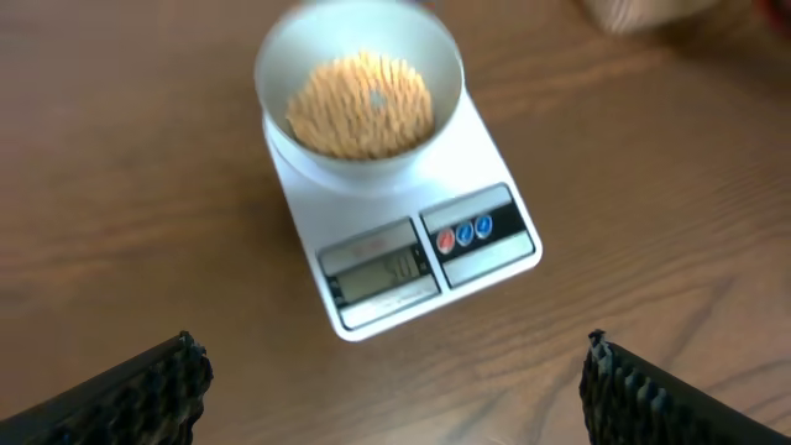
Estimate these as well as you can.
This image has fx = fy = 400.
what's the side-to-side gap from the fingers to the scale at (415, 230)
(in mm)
Right by 11 mm.
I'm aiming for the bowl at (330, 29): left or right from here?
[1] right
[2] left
2
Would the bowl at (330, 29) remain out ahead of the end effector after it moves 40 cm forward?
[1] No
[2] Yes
1
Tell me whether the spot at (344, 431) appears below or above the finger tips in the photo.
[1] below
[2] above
1
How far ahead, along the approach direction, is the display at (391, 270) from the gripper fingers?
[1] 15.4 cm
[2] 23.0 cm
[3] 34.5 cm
1
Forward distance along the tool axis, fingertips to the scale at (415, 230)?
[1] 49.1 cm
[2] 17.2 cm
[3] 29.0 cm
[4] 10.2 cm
2
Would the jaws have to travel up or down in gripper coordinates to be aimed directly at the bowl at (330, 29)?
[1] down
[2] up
2
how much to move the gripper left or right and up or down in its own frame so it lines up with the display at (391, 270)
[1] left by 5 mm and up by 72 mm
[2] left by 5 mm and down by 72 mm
2
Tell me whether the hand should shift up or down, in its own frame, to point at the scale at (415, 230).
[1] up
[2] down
2
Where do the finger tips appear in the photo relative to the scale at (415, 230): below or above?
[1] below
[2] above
1
